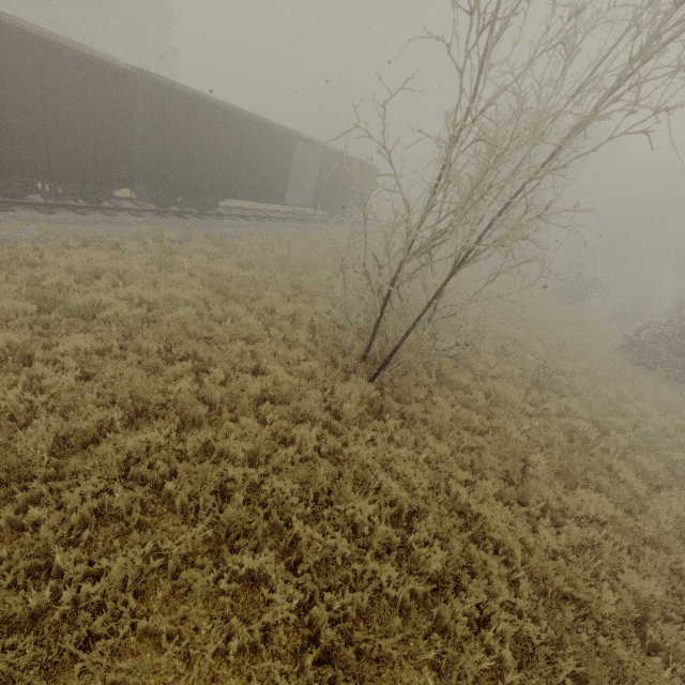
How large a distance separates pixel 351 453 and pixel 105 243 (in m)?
9.84

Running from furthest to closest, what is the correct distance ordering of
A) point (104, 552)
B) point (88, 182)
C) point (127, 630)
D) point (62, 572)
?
point (88, 182), point (104, 552), point (62, 572), point (127, 630)

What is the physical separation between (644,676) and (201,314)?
34.8 feet

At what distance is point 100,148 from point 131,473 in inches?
460

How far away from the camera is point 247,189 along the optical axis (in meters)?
17.5

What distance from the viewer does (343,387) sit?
805 centimetres

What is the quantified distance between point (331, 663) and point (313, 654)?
0.36 meters

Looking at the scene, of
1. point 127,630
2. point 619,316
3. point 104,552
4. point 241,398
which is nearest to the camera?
point 127,630

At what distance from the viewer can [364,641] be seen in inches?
157

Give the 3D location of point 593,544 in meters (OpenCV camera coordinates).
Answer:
(4.56, 3.66, 6.22)

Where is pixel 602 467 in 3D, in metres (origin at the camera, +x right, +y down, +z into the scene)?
(6.48, 3.11, 8.55)

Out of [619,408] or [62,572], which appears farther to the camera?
[619,408]

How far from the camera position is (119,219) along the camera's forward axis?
1302cm

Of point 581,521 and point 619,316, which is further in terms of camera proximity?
point 619,316

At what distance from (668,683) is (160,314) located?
36.9ft

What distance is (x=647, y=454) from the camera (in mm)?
9656

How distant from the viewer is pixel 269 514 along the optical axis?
525 centimetres

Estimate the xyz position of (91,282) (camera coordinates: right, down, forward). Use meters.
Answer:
(-6.89, -1.66, 9.40)

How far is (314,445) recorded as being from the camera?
6.36m

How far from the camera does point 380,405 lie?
8078mm

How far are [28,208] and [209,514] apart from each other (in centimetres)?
1277

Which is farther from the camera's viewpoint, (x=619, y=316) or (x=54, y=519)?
(x=619, y=316)

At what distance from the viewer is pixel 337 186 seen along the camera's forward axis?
24.0 meters
